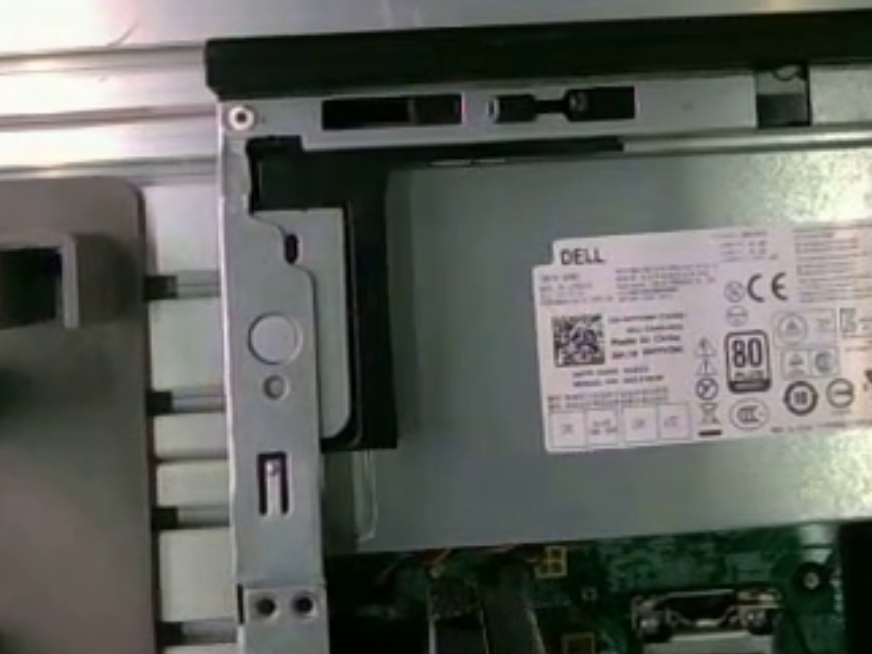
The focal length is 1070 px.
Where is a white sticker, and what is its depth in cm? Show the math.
Position in the image: (727, 333)
Opposite edges: (719, 231), (734, 436)
Size in the image = √((734 − 719)² + (436 − 231)²) = 206 px
True size ≈ 4.1 cm
Depth = focal length × true size ÷ size in the image = 1070 × 4.1 ÷ 206 = 21.3 cm
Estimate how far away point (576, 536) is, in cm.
21.2
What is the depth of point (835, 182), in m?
0.215
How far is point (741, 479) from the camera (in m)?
0.214
